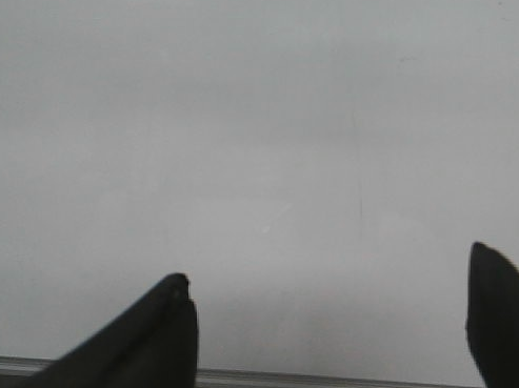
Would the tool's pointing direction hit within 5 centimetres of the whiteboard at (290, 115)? Yep.
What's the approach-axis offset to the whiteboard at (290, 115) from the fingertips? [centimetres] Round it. 19
